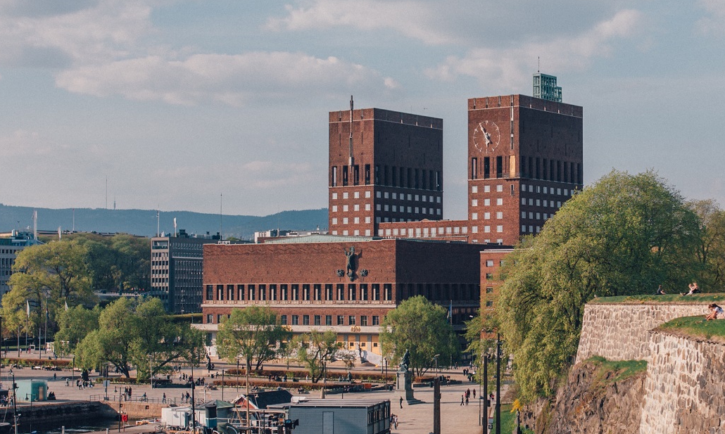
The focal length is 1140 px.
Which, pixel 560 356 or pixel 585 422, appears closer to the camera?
pixel 585 422

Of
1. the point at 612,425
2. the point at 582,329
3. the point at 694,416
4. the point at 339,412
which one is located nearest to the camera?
the point at 694,416

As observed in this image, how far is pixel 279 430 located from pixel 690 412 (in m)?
15.0

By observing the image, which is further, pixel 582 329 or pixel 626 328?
pixel 582 329

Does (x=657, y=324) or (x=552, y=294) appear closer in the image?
(x=657, y=324)

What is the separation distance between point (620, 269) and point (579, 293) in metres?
4.29

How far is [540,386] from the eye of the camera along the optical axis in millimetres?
79884

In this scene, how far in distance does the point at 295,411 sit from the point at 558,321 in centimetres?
1930

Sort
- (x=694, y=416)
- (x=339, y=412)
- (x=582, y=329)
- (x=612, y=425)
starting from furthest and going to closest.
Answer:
(x=339, y=412), (x=582, y=329), (x=612, y=425), (x=694, y=416)

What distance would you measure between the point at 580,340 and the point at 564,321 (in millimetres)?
9276

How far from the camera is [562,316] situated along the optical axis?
7713 centimetres

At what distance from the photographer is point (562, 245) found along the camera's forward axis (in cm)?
7944

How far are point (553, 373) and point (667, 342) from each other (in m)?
36.5

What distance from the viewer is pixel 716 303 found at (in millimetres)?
45907

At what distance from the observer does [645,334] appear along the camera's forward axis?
52351 mm

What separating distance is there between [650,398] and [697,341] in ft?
23.0

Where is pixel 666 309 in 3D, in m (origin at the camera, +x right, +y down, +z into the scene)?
(13.54, 4.13, 50.72)

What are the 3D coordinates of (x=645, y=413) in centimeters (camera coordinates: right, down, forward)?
(1068, 743, 4299)

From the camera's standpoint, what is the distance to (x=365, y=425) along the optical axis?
79125 millimetres

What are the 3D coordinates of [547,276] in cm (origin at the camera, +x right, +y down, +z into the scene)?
(1251, 400, 7726)

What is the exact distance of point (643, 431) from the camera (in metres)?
43.1

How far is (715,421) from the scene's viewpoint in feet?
110

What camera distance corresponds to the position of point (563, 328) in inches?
3032
